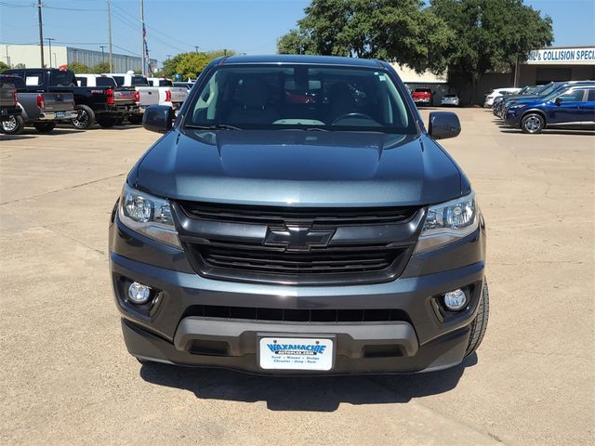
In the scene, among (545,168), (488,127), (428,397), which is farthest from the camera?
(488,127)

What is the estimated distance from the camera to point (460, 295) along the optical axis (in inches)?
117

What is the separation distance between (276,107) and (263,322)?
1945 mm

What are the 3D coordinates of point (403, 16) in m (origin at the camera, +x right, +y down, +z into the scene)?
(7.49, -14.56, 44.00)

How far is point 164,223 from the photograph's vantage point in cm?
291

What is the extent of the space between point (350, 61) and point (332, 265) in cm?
245

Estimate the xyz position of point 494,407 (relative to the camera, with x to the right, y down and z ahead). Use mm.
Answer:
(1041, 977, 3309)

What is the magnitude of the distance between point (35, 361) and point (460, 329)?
246cm

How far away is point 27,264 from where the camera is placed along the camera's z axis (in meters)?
5.66

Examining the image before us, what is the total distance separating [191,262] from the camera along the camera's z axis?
2822mm

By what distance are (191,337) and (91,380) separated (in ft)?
3.39

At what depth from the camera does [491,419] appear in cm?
319

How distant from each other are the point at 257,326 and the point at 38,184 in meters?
8.39

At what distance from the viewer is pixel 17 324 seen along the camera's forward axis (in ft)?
14.0

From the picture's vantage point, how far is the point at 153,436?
2984mm

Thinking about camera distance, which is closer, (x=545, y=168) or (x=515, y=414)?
(x=515, y=414)

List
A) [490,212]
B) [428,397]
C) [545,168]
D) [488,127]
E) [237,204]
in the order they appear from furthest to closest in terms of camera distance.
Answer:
[488,127]
[545,168]
[490,212]
[428,397]
[237,204]

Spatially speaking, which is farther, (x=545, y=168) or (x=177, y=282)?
(x=545, y=168)

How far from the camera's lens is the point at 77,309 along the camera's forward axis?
456 cm

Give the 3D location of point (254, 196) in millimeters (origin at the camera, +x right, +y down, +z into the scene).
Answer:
(-193, -118, 2787)

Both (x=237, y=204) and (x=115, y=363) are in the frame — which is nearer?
(x=237, y=204)

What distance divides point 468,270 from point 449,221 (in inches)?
9.9

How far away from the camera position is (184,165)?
10.0ft
